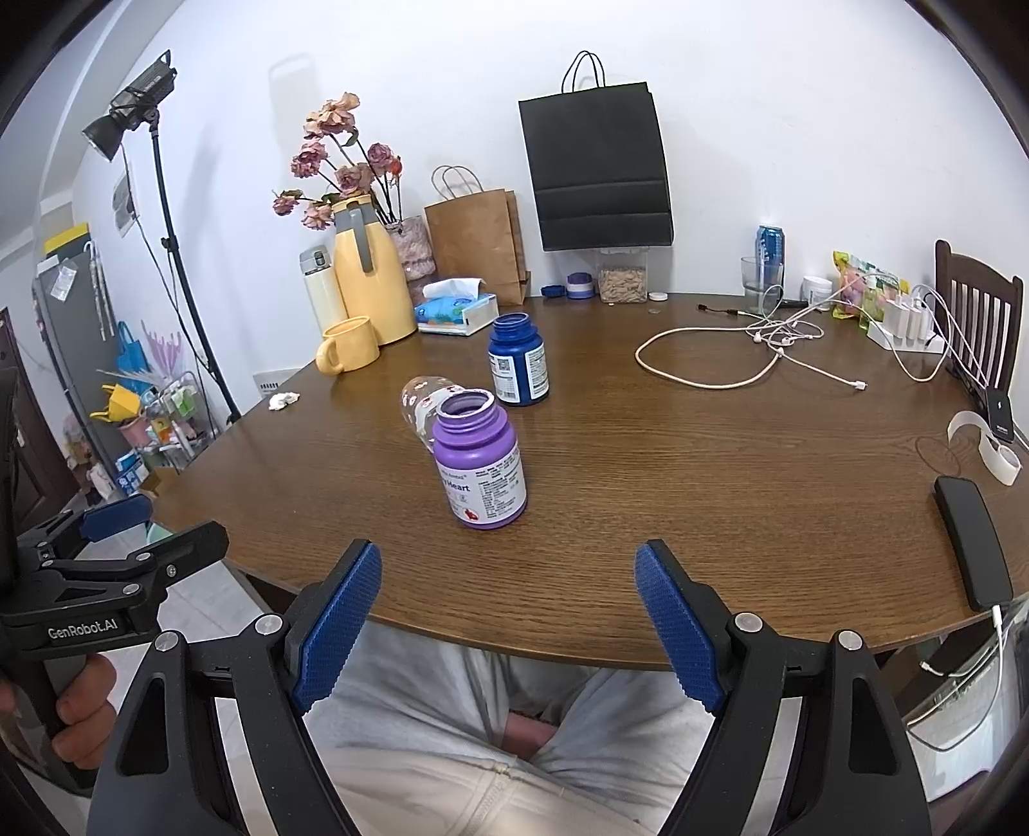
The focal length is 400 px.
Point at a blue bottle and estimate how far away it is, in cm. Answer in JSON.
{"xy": [519, 381], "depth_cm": 43.6}
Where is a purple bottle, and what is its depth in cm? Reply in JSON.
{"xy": [476, 445], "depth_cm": 26.5}
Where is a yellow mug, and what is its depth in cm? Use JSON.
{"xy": [352, 346], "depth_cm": 64.4}
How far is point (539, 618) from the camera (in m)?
0.233
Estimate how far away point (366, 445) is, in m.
0.441
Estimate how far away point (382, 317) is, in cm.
71.2
